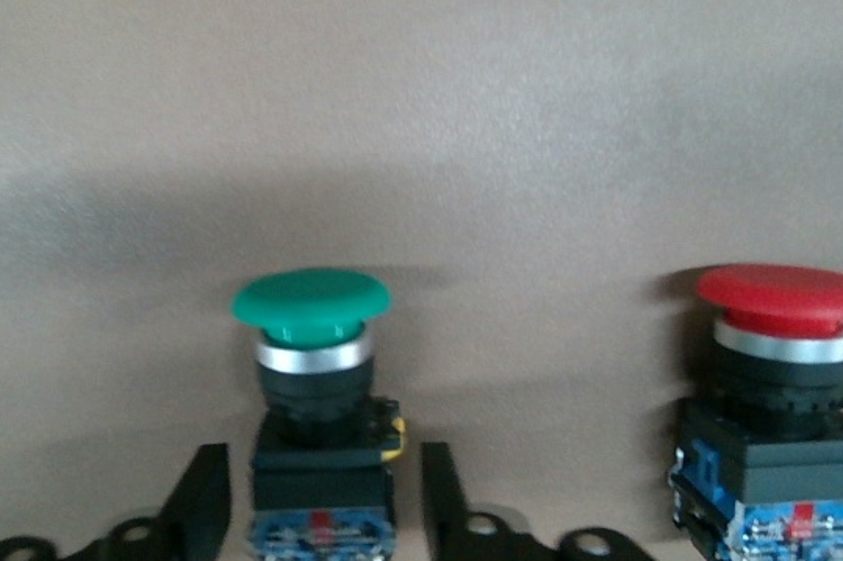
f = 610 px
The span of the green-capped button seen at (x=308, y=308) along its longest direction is four centimetres.
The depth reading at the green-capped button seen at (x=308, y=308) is thirteen centimetres.
